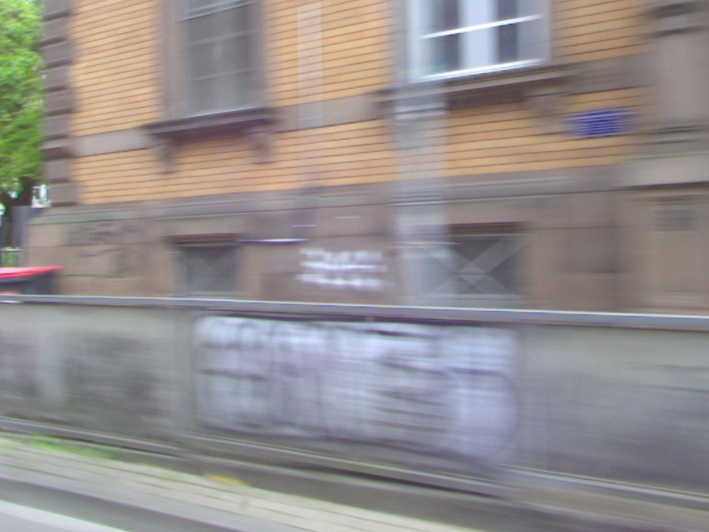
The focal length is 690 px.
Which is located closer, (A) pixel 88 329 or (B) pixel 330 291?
(A) pixel 88 329

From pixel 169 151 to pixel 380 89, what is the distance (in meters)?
2.81

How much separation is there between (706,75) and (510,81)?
1493 mm

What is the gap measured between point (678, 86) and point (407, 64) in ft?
8.58

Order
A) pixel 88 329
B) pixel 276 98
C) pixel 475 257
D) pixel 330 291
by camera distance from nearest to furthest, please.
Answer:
pixel 88 329 → pixel 475 257 → pixel 330 291 → pixel 276 98

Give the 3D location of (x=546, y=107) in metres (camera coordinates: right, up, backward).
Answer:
(1.62, 1.29, -5.84)

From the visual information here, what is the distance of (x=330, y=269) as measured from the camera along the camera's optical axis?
6778 mm

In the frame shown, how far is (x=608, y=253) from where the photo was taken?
5.56 meters

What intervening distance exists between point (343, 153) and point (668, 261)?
10.5ft

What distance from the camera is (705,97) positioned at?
202 inches

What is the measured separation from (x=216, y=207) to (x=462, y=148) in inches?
111

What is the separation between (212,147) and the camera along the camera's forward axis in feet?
25.4

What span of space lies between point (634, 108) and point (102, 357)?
4.50 metres

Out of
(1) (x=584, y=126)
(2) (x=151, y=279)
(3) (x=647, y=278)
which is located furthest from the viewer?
(2) (x=151, y=279)

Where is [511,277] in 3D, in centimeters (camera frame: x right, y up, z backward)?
(137, -10, -608)

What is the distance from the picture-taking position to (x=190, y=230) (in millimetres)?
7570

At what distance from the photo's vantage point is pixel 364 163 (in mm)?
6831

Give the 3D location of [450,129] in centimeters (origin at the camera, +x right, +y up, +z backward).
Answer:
(89, 122, -640)

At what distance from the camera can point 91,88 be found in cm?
868

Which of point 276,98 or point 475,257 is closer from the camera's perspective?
point 475,257

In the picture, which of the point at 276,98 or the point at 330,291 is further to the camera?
the point at 276,98

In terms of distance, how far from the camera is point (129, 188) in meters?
8.37

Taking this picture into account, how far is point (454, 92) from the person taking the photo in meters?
6.17
